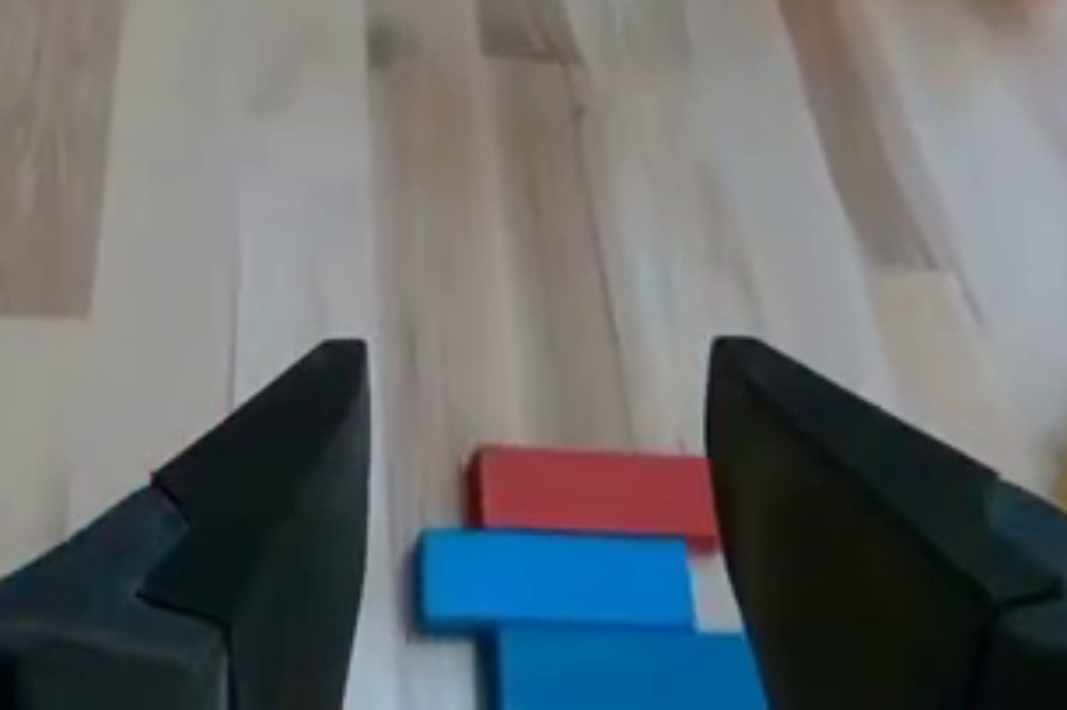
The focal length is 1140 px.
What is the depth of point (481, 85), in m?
0.420
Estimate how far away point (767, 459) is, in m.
0.089
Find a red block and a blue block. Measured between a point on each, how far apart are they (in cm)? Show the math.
Red block: pixel (571, 491), depth ~ 32.2 cm
Blue block: pixel (502, 578), depth ~ 30.3 cm
Difference across the image ~ 2.8 cm
Depth difference = 32.2 - 30.3 = 1.9 cm
Straight-line distance = sqrt(difference across the image**2 + depth difference**2) = sqrt(2.8**2 + 1.9**2) = 3.4 cm
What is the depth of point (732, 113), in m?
0.438
